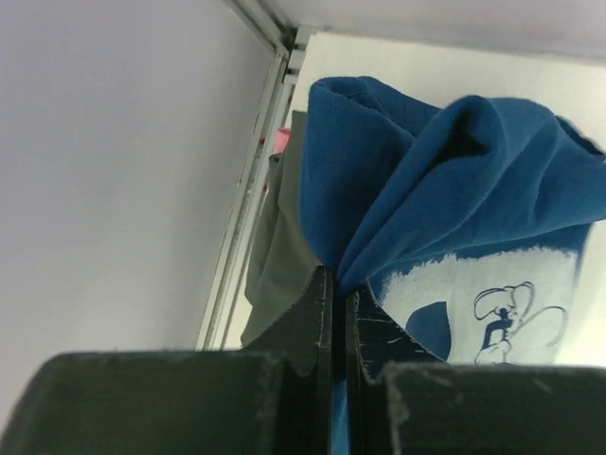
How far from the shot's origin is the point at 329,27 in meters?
0.449

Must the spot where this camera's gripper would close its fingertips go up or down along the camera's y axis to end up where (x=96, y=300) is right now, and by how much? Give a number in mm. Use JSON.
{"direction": "down", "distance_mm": 43}

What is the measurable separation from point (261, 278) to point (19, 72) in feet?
0.692

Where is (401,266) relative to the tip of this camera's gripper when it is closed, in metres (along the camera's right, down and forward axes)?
(0.025, -0.004, 0.006)

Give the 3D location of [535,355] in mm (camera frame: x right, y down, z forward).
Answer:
(159, 88, 266)

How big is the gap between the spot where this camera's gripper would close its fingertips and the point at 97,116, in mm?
260

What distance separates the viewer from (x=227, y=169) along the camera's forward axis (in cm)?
48.5

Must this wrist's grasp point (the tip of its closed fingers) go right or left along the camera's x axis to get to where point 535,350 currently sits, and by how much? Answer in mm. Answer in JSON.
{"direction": "right", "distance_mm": 144}

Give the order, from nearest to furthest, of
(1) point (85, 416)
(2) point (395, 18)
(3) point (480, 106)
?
1. (1) point (85, 416)
2. (3) point (480, 106)
3. (2) point (395, 18)

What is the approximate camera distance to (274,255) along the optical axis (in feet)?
1.127

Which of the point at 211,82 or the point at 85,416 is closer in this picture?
the point at 85,416

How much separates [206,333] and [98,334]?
12.4 cm

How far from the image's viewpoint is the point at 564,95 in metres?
0.350

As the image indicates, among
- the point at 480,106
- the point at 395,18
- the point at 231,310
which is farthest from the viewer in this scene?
the point at 231,310

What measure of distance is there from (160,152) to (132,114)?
0.155 ft

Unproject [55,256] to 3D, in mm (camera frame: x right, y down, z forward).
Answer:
(-184, 22, 320)

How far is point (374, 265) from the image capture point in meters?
0.123

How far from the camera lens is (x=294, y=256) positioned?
1.111ft

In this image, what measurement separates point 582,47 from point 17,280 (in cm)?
48.8

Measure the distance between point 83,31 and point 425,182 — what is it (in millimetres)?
277

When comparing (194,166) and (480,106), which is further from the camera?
(194,166)

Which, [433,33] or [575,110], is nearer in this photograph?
[575,110]

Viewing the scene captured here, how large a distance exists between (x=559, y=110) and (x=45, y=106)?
409 millimetres

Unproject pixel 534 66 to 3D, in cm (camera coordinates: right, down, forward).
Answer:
(21.6, -15.0, 36.2)

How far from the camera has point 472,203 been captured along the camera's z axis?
5.37 inches

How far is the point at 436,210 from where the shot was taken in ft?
0.437

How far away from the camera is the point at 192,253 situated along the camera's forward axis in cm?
46.9
